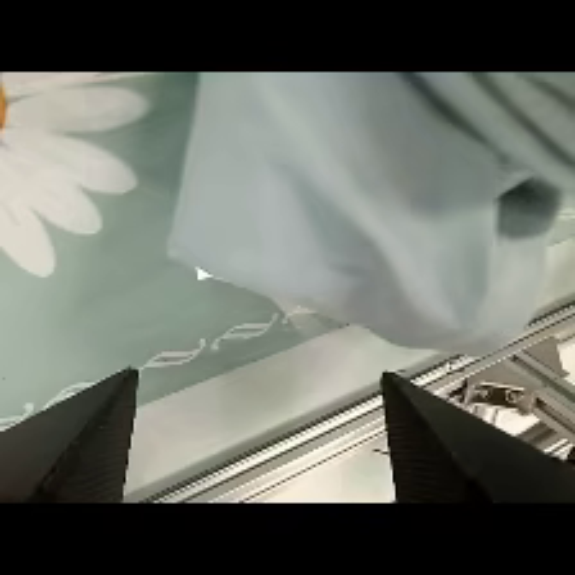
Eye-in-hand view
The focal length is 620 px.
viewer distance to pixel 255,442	310 mm.
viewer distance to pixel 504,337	391 mm.
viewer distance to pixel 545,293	399 mm.
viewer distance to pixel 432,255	316 mm.
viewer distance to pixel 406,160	277 mm.
